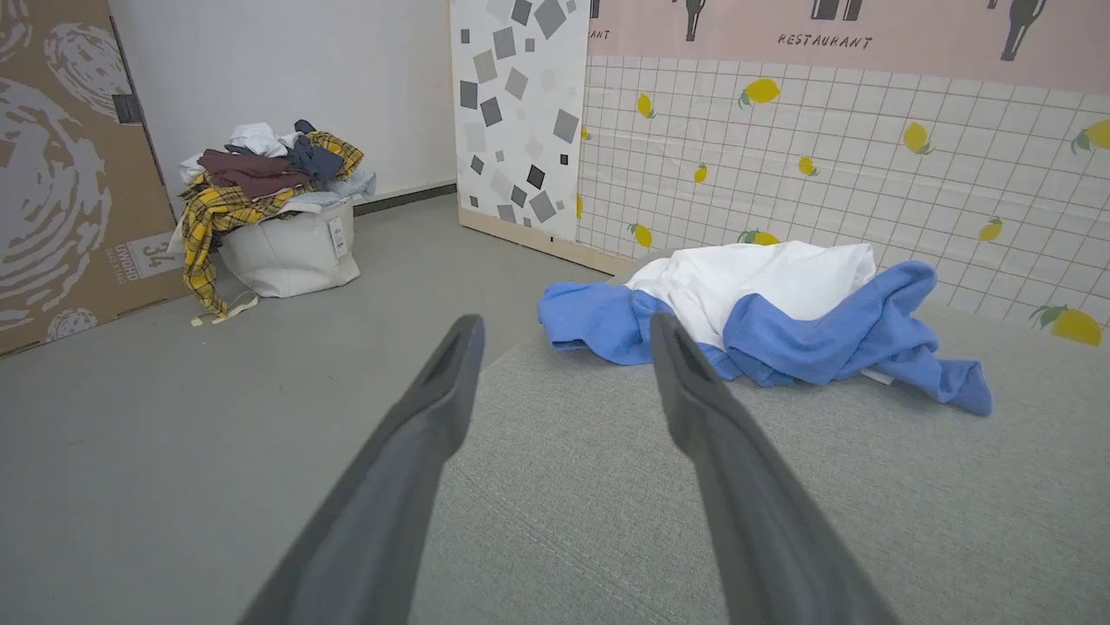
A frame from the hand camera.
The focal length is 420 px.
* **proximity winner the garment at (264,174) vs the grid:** the grid
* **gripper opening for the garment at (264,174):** 102 millimetres
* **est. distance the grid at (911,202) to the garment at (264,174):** 1453 millimetres
